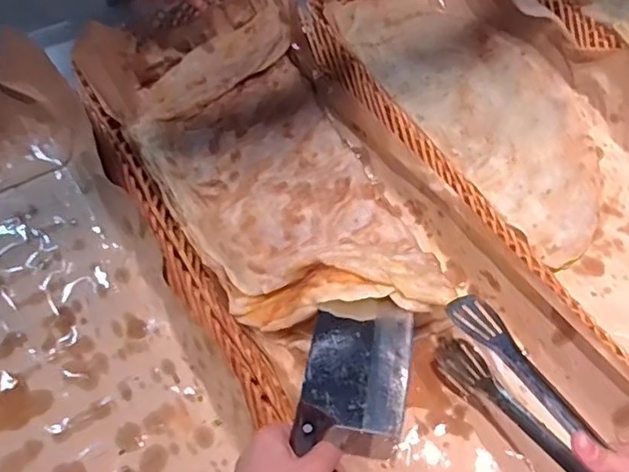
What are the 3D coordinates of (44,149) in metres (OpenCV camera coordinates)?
(-0.317, -0.098, 0.760)

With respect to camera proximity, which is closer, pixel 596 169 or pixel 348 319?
pixel 348 319

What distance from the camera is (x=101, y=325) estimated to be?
65.6 cm

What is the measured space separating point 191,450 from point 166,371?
0.09 m

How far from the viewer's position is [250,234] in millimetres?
701

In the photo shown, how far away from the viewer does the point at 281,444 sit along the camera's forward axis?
1.390ft

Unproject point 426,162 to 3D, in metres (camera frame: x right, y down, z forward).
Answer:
(0.130, -0.082, 0.684)

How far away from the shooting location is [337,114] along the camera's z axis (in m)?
0.80

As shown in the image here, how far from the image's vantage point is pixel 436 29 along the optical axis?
0.90 metres

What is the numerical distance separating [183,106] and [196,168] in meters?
0.10

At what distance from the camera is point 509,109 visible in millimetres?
819

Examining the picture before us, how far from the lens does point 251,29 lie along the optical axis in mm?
846

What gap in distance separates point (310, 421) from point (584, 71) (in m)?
0.65

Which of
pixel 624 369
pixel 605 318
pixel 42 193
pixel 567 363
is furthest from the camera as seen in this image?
pixel 42 193

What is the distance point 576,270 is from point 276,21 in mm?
512

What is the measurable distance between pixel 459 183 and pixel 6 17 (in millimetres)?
679

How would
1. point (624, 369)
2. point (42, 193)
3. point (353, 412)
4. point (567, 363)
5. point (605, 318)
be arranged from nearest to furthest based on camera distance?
point (353, 412) < point (624, 369) < point (567, 363) < point (605, 318) < point (42, 193)

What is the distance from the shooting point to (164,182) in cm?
69.4

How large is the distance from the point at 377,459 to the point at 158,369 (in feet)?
0.81

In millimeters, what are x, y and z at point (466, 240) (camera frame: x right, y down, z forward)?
(174, 6, 663)

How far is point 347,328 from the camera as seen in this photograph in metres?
0.54

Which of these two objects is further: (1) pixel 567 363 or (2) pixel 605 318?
(2) pixel 605 318
